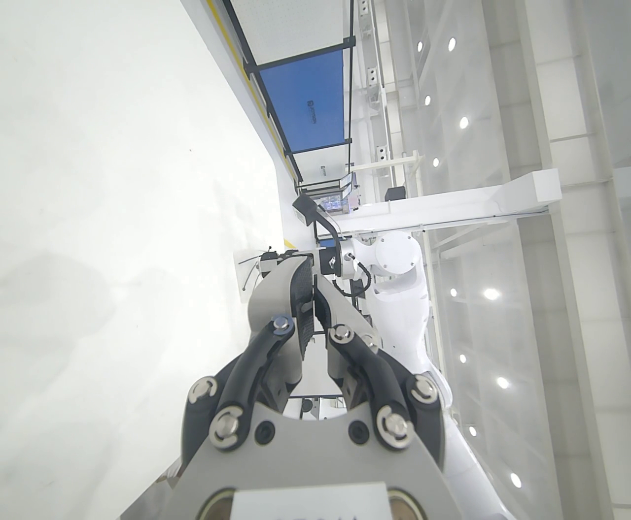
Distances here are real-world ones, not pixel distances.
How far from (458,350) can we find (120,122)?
4.949 metres

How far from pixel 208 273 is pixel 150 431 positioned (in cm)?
18.7

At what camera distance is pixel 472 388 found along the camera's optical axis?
371.5 centimetres

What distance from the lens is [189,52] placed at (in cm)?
30.6

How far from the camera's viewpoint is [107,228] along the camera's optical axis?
0.182m

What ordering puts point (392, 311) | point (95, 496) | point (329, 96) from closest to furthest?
point (95, 496), point (392, 311), point (329, 96)

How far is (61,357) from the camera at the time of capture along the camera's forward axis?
0.142m

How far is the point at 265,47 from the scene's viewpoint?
1.772 metres

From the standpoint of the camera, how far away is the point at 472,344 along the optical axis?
3.656 meters

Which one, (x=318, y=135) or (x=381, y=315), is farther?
(x=318, y=135)

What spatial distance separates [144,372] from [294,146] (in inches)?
134.96

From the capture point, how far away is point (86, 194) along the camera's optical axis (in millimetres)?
167

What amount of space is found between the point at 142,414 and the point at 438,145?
4841 millimetres

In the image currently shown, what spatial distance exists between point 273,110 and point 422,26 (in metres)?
3.506

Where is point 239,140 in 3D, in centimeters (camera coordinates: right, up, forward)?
(-14.6, 27.3, 45.5)

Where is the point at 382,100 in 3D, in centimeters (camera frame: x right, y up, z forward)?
(126.2, 304.4, 388.8)

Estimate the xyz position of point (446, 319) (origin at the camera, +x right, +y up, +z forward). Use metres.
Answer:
(2.569, -0.864, 4.242)

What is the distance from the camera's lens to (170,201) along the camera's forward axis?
25.7cm

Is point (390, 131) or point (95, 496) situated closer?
point (95, 496)

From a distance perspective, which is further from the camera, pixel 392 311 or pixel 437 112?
pixel 437 112

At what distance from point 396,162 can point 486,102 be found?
1458mm

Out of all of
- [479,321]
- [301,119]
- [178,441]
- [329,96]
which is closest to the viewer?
[178,441]

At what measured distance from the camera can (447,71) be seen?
130.32 inches
